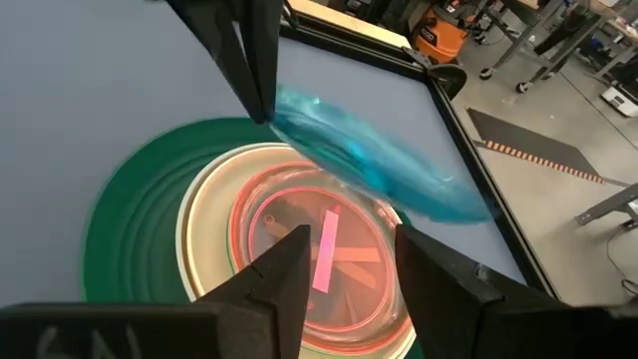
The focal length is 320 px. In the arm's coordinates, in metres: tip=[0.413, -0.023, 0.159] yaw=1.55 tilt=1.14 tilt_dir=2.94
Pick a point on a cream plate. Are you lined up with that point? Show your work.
Cream plate: at (204, 248)
Where the gripper would land, going straight down: (250, 358)
Offset right in the picture ≈ -0.047 m
Offset up in the picture ≈ 0.043 m
Picture right, in the arm's axes = (cos(yaw), sin(yaw)) = (cos(1.55), sin(1.55)) = (0.021, 1.000)
Picture up, in the arm's axes = (-sin(yaw), cos(yaw)) = (-1.000, 0.021)
Move = offset right * picture right + offset up * picture up = -0.047 * (0.021, 1.000) + 0.043 * (-1.000, 0.021) = (-0.044, -0.046) m
New position = tip + move = (0.413, -0.023) + (-0.044, -0.046) = (0.369, -0.069) m
Length of the move = sqrt((-0.044)^2 + (-0.046)^2) = 0.064 m
Lined up (within 0.02 m)? 0.064 >= 0.02, so no
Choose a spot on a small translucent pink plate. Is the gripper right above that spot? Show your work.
Small translucent pink plate: at (319, 264)
Where the gripper would land, going straight down: (250, 358)
Offset right in the picture ≈ 0.036 m
Offset up in the picture ≈ 0.059 m
Picture right, in the arm's axes = (cos(yaw), sin(yaw)) = (cos(1.55), sin(1.55)) = (0.021, 1.000)
Picture up, in the arm's axes = (-sin(yaw), cos(yaw)) = (-1.000, 0.021)
Move = offset right * picture right + offset up * picture up = 0.036 * (0.021, 1.000) + 0.059 * (-1.000, 0.021) = (-0.058, 0.037) m
New position = tip + move = (0.413, -0.023) + (-0.058, 0.037) = (0.355, 0.014) m
Length of the move = sqrt((-0.058)^2 + 0.037^2) = 0.069 m
Lined up (within 0.02 m)? 0.069 >= 0.02, so no
